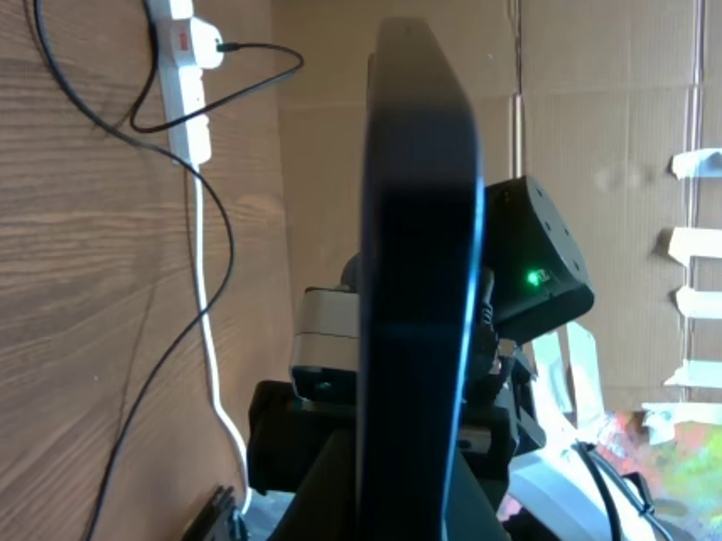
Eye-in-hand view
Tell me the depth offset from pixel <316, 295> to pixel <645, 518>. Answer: 0.244 meters
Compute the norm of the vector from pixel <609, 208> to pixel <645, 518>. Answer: 0.698 meters
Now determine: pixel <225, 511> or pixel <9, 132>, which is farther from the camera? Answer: pixel <225, 511>
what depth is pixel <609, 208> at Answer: 0.990 meters
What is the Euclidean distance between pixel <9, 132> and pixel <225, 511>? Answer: 0.503 meters
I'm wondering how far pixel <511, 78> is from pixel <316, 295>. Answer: 0.930 meters
